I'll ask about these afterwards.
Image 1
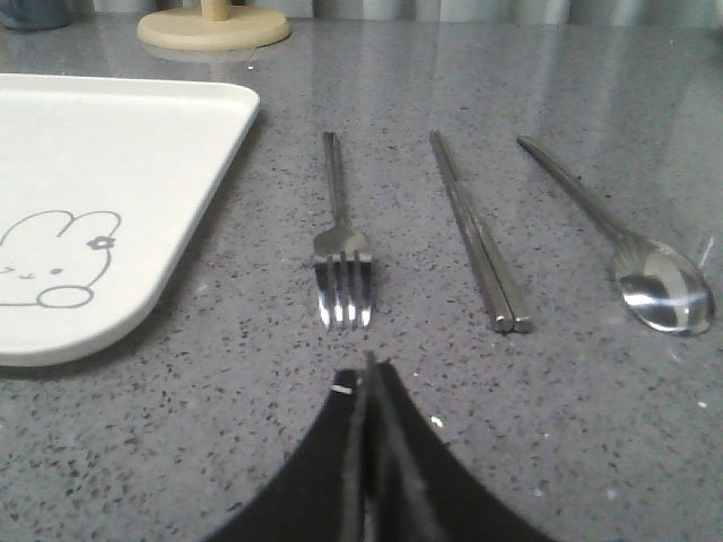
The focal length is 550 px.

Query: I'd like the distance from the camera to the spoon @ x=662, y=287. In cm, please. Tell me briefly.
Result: Depth: 22.0 cm.
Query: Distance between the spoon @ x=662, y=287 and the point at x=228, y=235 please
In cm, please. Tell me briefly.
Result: I'd say 18.5 cm.
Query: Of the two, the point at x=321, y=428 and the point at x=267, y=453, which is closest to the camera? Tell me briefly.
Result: Looks like the point at x=321, y=428.
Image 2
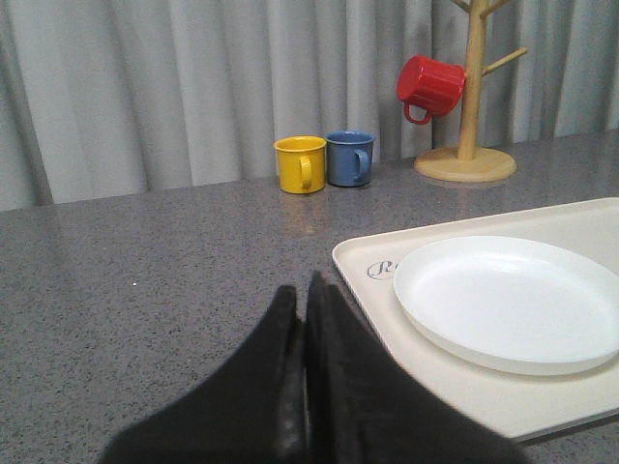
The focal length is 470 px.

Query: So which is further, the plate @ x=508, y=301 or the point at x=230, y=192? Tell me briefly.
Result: the point at x=230, y=192
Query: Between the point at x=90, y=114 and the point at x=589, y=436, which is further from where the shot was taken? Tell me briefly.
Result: The farther one is the point at x=90, y=114.
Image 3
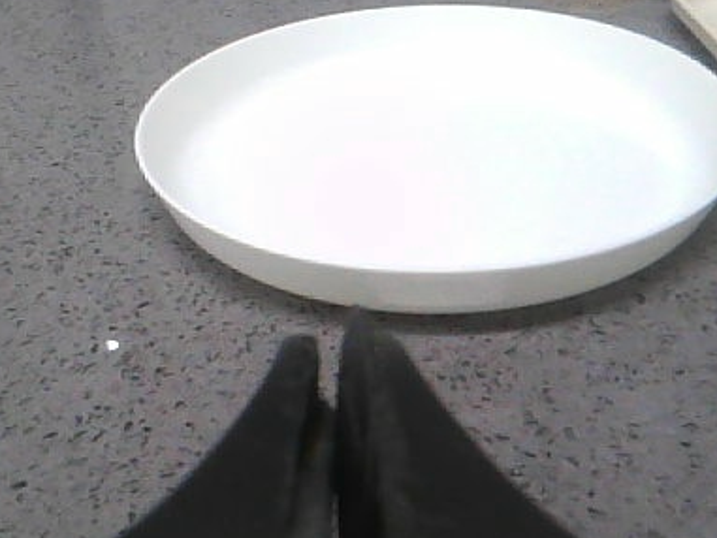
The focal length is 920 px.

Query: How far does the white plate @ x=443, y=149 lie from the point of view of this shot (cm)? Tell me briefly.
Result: Maybe 30.4 cm.
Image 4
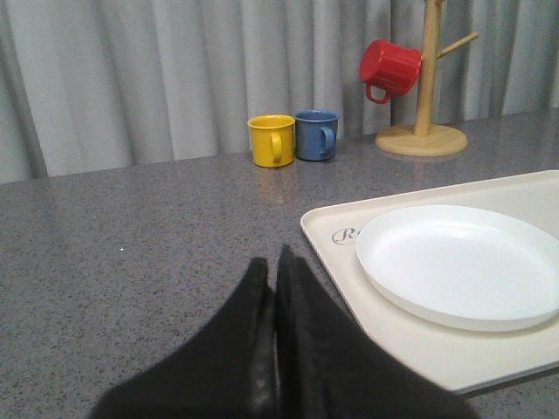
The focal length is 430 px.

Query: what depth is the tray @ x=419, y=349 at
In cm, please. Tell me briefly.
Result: About 31.7 cm from the camera.
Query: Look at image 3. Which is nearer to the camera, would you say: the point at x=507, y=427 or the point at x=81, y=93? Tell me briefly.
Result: The point at x=507, y=427 sits closer.
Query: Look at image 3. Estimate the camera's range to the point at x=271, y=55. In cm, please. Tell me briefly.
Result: Roughly 34.9 cm from the viewpoint.
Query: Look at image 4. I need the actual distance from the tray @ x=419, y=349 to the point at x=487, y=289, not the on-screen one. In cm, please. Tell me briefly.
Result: roughly 9.8 cm
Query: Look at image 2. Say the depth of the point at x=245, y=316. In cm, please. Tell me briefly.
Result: Depth: 41.3 cm.
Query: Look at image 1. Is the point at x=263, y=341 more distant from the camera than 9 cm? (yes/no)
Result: yes
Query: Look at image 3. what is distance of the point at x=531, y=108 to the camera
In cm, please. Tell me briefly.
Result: Estimated at 32.7 cm.
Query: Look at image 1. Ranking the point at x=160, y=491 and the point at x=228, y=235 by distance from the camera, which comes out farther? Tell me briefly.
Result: That would be the point at x=228, y=235.
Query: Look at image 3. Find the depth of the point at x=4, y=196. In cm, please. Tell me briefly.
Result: Around 29.4 cm.
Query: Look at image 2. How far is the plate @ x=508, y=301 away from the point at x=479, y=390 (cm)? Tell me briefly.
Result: Around 11.3 cm.
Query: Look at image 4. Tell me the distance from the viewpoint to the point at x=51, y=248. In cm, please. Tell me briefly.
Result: Maybe 49.0 cm.
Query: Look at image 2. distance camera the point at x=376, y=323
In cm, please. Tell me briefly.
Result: Close to 38.1 cm.
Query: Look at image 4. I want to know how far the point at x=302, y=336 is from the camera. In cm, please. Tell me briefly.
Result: I'd say 7.8 cm.
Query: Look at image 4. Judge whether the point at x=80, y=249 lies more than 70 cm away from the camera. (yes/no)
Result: no
